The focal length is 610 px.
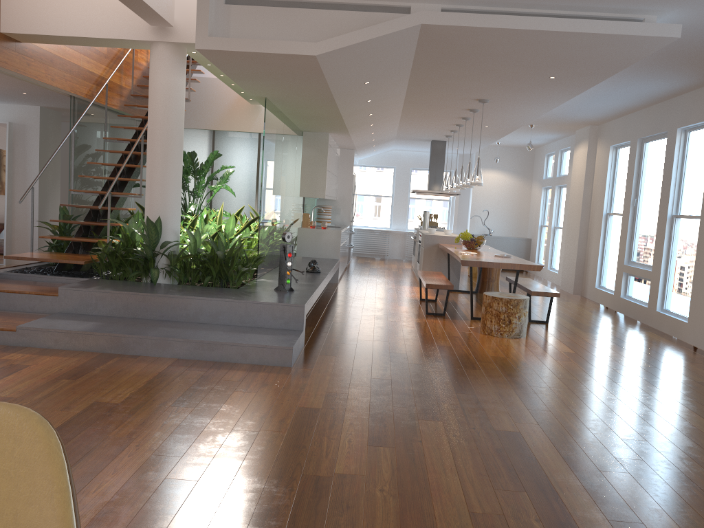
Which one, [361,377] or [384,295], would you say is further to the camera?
[384,295]

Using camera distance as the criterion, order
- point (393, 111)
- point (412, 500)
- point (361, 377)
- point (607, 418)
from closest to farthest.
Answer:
point (412, 500)
point (607, 418)
point (361, 377)
point (393, 111)

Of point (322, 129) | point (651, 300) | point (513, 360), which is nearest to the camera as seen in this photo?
point (513, 360)

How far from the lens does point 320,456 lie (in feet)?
9.71

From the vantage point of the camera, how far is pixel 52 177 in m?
9.35

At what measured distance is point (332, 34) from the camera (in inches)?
176

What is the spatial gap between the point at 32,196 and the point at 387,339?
12.6 ft

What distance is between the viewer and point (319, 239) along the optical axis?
935 cm

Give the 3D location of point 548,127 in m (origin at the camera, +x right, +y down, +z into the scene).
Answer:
(3.28, -2.27, 10.16)

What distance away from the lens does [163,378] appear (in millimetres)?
4029

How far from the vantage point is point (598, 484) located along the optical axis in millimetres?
2848

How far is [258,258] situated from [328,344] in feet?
4.53

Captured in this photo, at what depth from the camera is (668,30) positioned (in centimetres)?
424

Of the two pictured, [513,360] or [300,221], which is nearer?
[513,360]

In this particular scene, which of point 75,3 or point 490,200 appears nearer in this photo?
point 75,3

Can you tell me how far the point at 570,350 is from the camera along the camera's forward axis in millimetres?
5675

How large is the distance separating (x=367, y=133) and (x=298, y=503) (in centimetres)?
777

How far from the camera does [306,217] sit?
32.0ft

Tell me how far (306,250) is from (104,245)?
3883 mm

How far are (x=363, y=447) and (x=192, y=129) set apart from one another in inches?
314

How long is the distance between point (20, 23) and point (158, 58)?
1.30 m

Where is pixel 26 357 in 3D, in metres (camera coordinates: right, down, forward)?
(-2.29, 0.66, 4.30)

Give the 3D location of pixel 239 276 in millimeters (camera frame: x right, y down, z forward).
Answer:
(-1046, 112, 5673)
